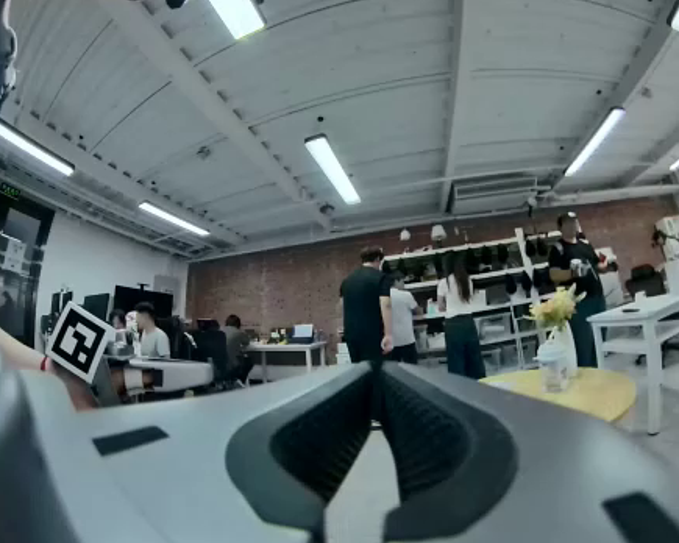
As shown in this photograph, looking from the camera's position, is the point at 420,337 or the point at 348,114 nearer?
the point at 348,114

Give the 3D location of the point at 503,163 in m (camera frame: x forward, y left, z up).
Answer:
(2.533, -2.246, 1.499)

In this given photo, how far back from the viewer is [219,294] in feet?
16.309

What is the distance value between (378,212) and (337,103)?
2.344 meters

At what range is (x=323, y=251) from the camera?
428.4 cm

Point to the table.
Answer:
[590, 393]

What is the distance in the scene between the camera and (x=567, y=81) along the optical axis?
1141mm

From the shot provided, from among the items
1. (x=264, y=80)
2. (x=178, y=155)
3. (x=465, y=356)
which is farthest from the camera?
(x=178, y=155)

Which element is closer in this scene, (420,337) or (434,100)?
(434,100)

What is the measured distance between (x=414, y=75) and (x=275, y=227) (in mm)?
3687

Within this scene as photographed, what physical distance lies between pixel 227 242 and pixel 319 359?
3.135 meters

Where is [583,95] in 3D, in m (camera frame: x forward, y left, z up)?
(1.205, -2.459, 1.807)

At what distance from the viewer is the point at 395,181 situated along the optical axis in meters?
3.128

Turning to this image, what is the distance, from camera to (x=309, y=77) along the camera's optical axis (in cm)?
158.2

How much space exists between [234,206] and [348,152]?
7.268 ft

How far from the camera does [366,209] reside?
3.957m

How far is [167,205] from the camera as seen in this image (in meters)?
3.316

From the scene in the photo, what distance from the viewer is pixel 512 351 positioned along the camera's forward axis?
2.411m
